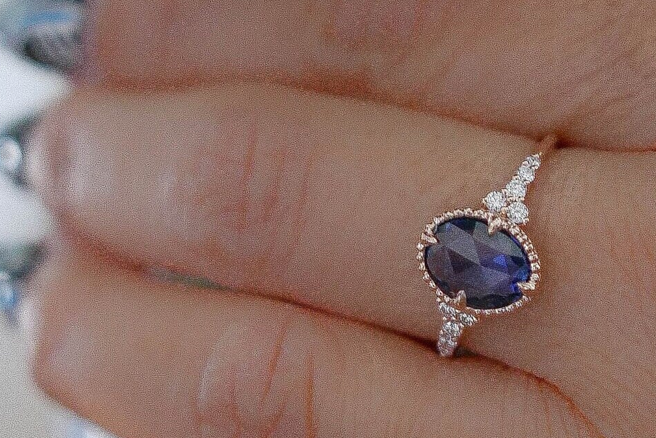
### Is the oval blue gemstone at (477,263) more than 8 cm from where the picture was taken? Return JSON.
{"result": true}

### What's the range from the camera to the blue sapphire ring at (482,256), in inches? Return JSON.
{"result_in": 6.4}

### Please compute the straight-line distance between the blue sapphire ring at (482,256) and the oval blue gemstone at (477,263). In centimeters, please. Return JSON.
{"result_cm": 0.1}

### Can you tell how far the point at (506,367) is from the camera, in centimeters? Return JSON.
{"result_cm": 16.8}

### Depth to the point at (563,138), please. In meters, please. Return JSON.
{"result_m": 0.170}

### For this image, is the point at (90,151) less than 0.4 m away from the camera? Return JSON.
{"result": true}

